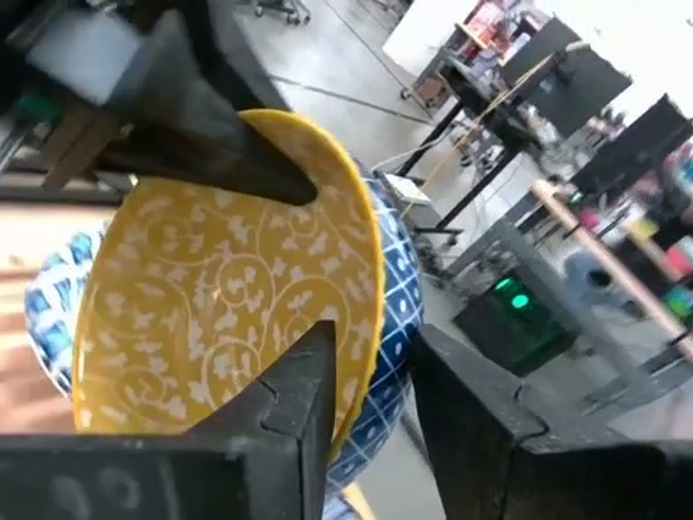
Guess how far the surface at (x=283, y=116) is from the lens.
0.134 m

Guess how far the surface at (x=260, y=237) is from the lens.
0.159 m

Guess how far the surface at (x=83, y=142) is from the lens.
0.119 m

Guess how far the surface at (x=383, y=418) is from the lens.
0.104 m

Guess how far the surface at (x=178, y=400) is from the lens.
0.159 m

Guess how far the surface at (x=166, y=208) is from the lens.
0.164 m

